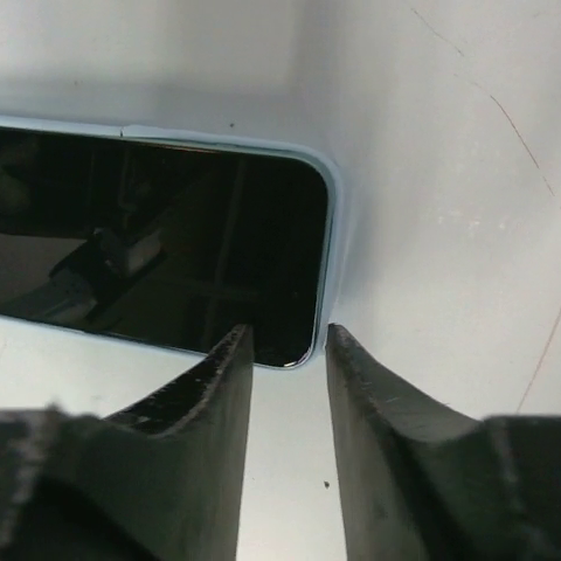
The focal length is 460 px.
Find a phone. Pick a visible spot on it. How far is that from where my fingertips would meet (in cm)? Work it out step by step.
Where the fingertips would meet: pixel (289, 335), depth ≈ 14.9 cm
Phone: pixel (143, 234), depth ≈ 15.6 cm
Ahead = object depth - fingertip depth = 15.6 - 14.9 = 0.7 cm
Right of the fingertips ≈ -5.0 cm
Down from the fingertips ≈ -3.4 cm
Total distance = √(ahead² + right² + down²) = √(0.7² + (-5.0)² + (-3.4)²) = 6.1 cm
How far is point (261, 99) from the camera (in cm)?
14.5
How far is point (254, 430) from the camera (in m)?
0.185
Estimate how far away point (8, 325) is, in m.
0.190
